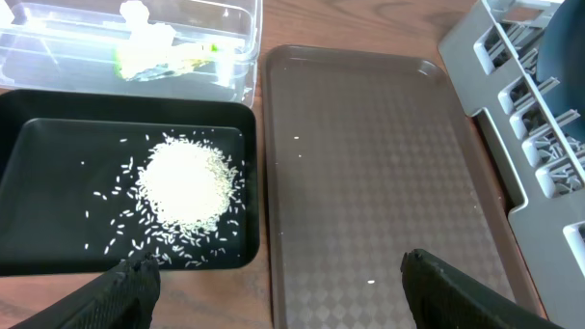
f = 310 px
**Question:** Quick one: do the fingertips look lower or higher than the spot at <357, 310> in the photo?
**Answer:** Higher

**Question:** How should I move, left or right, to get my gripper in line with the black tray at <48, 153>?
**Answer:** Left

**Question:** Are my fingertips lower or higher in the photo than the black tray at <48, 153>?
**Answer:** Lower

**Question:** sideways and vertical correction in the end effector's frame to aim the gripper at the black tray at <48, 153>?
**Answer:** Left by 24.9 centimeters; down by 7.3 centimeters

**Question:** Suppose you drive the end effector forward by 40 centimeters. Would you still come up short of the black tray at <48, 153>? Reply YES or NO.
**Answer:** NO

